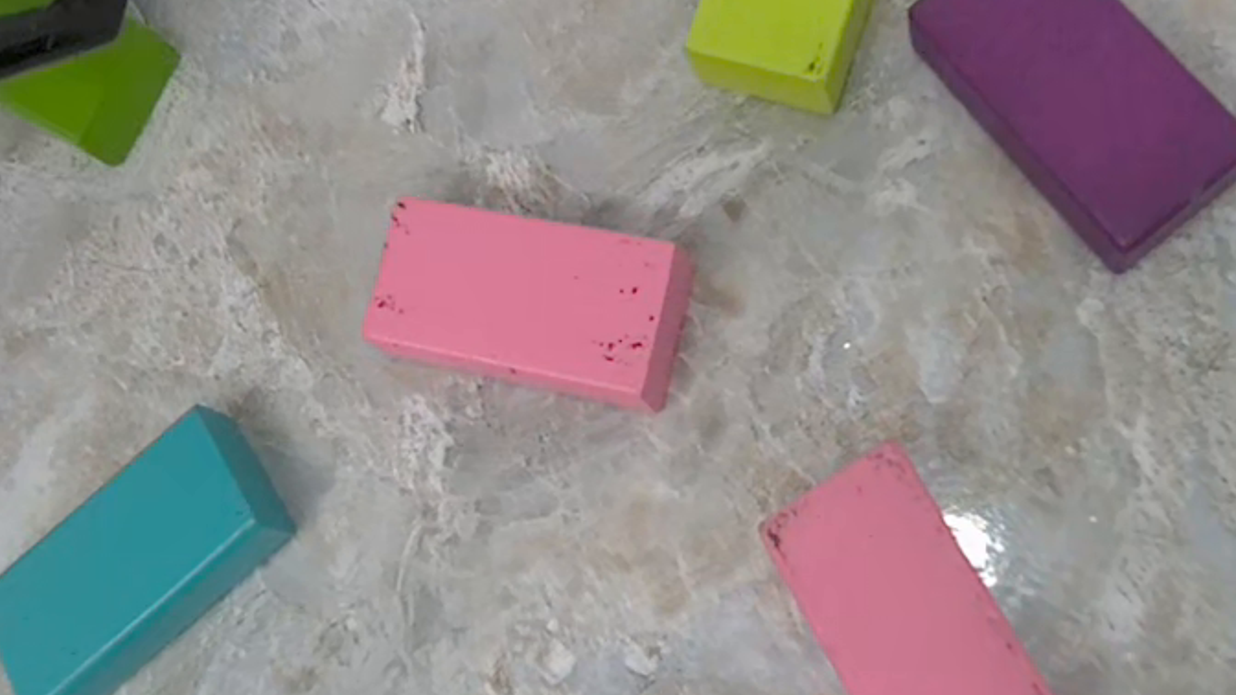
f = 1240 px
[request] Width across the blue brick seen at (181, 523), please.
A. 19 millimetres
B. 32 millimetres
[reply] B
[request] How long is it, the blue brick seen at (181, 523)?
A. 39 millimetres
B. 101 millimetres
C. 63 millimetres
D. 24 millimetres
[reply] C
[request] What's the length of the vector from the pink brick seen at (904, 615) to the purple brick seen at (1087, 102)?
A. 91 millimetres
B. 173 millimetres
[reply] A
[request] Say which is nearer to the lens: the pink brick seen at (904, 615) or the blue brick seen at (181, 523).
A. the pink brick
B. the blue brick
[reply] A
